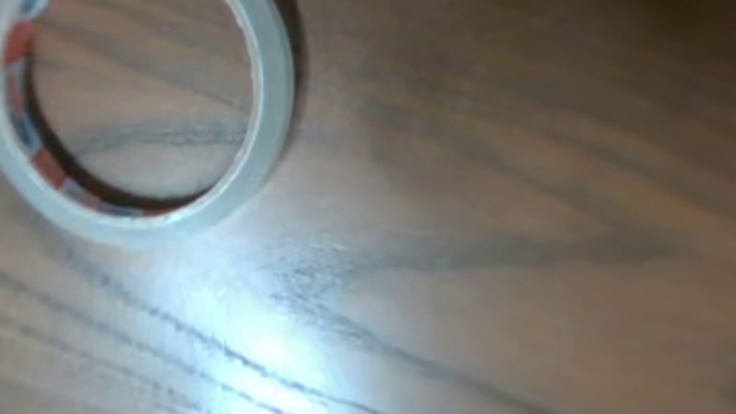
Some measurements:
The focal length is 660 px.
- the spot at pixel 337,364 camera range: 8.2 in
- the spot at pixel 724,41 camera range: 7.2 in
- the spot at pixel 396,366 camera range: 8.2 in
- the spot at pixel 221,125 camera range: 7.7 in
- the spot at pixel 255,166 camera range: 7.5 in
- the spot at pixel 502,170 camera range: 7.6 in
